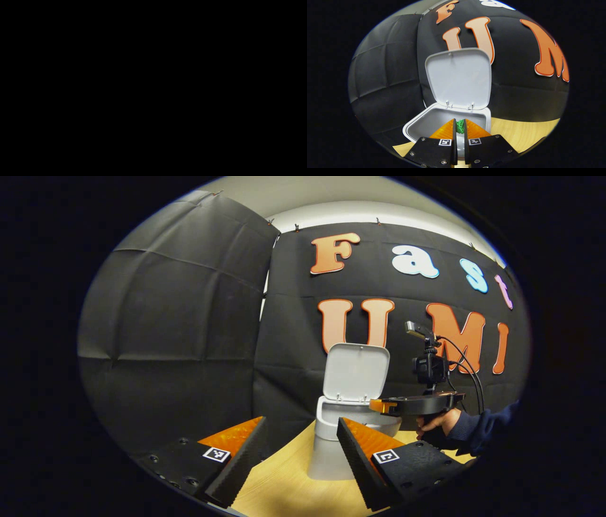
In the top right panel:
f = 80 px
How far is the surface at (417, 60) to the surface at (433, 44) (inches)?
5.2
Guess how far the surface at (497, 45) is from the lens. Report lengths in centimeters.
20.4
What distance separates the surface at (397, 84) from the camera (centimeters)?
43.4
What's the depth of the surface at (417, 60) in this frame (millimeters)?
344
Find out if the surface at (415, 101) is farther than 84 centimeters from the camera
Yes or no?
No
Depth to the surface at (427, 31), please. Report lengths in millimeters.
289
